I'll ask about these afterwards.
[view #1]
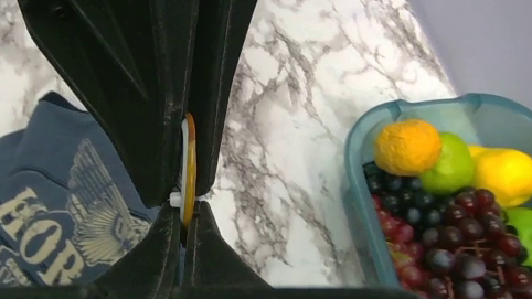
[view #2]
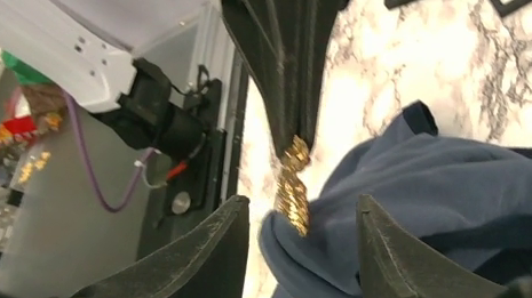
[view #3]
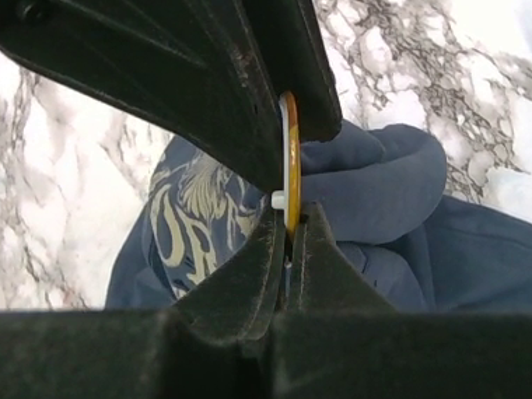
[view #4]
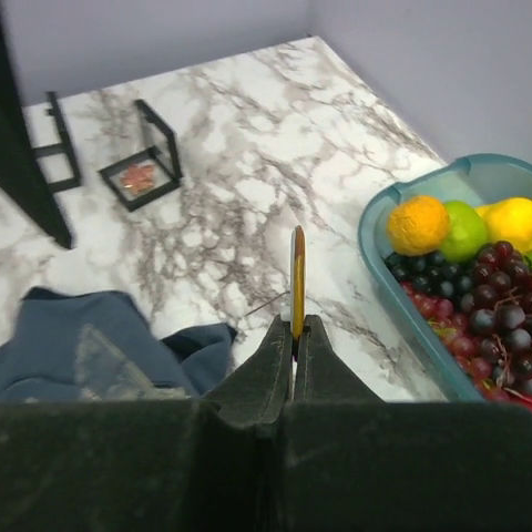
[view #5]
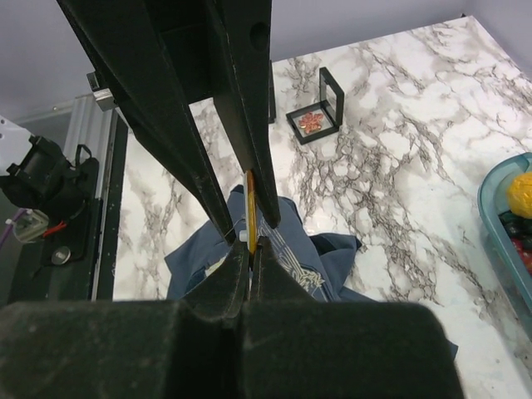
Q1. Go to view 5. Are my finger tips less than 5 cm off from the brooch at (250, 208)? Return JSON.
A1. {"estimate": true}

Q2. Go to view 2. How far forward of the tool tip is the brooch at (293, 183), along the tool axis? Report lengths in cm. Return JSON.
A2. {"estimate_cm": 1.1}

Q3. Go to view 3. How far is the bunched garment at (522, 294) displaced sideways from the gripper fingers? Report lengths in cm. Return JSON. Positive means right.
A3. {"right_cm": 13.3}

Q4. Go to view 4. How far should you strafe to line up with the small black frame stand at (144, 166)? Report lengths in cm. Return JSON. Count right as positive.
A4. {"right_cm": -19.5}

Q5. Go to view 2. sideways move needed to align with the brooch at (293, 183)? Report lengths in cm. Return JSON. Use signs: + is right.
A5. {"right_cm": -0.3}

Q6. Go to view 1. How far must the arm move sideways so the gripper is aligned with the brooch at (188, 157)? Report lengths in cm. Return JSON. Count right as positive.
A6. {"right_cm": 0.1}

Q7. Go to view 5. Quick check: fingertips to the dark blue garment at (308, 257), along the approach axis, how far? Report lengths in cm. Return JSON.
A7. {"estimate_cm": 9.6}

